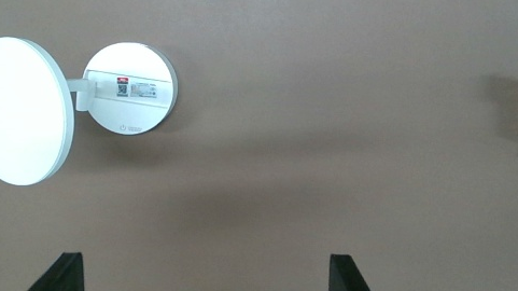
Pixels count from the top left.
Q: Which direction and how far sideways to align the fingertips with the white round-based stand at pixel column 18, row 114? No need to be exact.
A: Something like 16 centimeters to the left.
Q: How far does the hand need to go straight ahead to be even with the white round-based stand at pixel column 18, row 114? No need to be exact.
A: Around 16 centimeters to go.
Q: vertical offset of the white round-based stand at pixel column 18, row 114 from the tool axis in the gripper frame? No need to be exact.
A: Shift 4 centimeters up.
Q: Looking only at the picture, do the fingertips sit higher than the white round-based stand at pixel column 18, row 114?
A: No.
